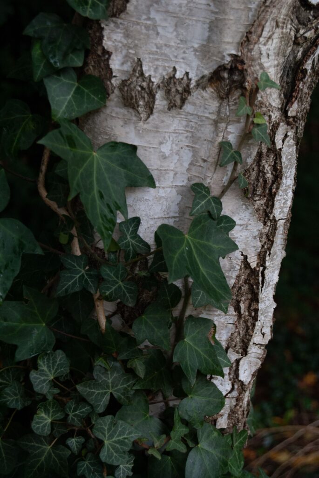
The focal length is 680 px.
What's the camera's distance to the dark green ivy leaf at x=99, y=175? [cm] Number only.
54.7
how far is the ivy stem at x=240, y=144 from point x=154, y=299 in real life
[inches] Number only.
6.6
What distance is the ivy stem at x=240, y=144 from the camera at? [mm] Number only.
593
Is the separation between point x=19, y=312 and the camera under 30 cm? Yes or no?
no
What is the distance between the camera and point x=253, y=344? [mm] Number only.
701
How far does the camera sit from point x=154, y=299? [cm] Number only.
64.4
